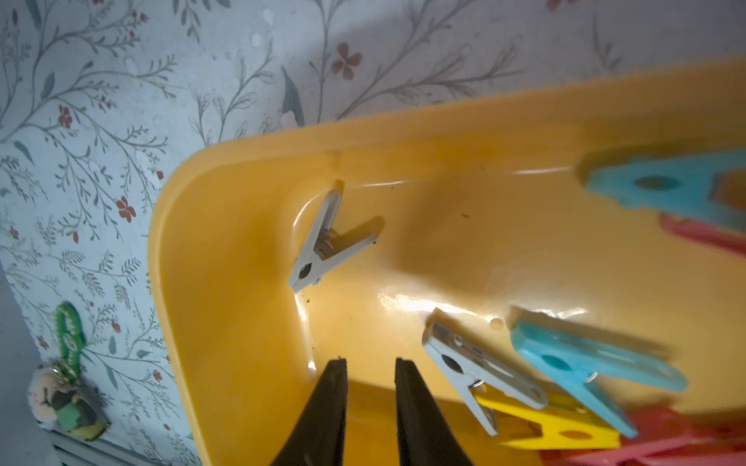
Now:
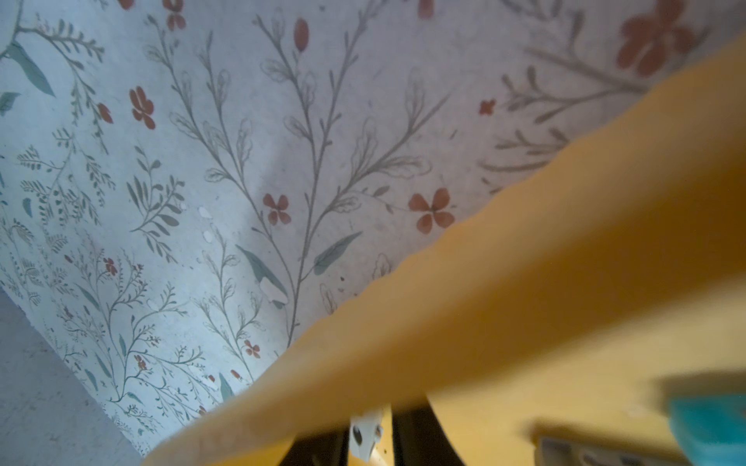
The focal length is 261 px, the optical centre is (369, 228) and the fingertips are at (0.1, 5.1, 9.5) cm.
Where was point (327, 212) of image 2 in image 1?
[388, 92]
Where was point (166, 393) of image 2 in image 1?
[84, 167]
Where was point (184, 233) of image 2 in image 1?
[230, 20]
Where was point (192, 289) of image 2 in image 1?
[199, 79]
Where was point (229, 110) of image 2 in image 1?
out of view
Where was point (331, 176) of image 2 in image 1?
[411, 66]
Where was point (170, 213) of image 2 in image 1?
out of view
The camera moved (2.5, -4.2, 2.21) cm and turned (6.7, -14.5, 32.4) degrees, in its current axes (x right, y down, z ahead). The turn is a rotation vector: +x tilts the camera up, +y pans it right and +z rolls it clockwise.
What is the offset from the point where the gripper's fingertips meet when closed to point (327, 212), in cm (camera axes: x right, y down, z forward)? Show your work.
Same point in image 1: (388, 92)
Lens distortion: small
Corrected for the turn = (388, 92) rotated by (-6.7, 14.5, -32.4) degrees = (384, 119)
Disparity in y = 119 − 212 = -93 px
Pixels from centre = 119 − 228 = -109 px
Depth = (focal length × move down − pixels from centre × move ahead) / disparity = (261 × (-4.2) − (-109) × 2.21) / (-93) = (-1096.2 − (-240.89)) / (-93) = -855.31 / (-93) = 9.2 cm
Right of the camera = (x − centre x) × depth / focal length = (327 − 369) × 9.2 / 261 = -1.5 cm
Down from the camera = (y − centre y) × depth / focal length = (212 − 228) × 9.2 / 261 = -0.6 cm
From the fingertips = (right, down, depth) − fingertips = (-1.5, -0.6, 9.2) − (0.1, 5.1, 9.5) = (-1.6, -5.7, -0.3) cm
Would closing now pinch that exact spot? no
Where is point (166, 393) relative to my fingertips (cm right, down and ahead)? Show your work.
Same point in image 1: (84, 167)
Lens distortion: small, but non-square pixels can throw off triangulation
Estimated depth ≈ 22.4 cm
Right of the camera ≈ -17.5 cm
Down from the camera ≈ 13.2 cm
From the fingertips = (right, down, depth) − fingertips = (-17.5, 13.2, 22.4) − (0.1, 5.1, 9.5) = (-17.6, 8.1, 12.9) cm
Would closing now pinch that exact spot? no
